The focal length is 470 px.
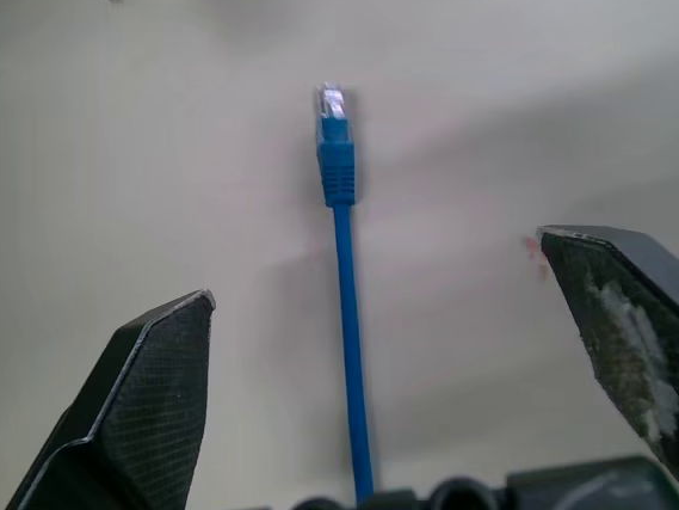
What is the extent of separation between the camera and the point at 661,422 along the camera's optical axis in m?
0.067

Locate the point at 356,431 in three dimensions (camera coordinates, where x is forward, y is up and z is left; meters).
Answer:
(0.126, -0.047, -0.004)

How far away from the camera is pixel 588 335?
0.085 m

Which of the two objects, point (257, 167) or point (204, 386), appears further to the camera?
point (257, 167)

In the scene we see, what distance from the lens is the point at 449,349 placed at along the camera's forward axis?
0.129 meters

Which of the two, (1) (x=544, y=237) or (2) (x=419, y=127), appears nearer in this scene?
(1) (x=544, y=237)

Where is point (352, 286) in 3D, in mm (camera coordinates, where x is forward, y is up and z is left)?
(136, -9, -4)

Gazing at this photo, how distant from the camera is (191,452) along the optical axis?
0.084m

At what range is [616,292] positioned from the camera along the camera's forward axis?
0.076 m

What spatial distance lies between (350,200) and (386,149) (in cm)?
2.0

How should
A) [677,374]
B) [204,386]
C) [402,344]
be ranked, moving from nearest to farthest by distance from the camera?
[677,374]
[204,386]
[402,344]

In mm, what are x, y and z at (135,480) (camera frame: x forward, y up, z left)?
(65, -32, 29)

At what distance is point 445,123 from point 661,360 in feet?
0.320

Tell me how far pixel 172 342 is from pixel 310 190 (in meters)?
0.077

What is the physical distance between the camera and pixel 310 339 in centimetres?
13.8

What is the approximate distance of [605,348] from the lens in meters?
0.080

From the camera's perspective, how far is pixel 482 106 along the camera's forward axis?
0.478ft

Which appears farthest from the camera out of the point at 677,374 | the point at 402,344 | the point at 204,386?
the point at 402,344

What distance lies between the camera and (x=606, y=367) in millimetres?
80

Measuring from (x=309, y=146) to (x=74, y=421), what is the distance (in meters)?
0.109

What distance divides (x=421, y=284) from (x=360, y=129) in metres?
0.053

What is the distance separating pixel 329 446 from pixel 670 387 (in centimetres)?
8.8
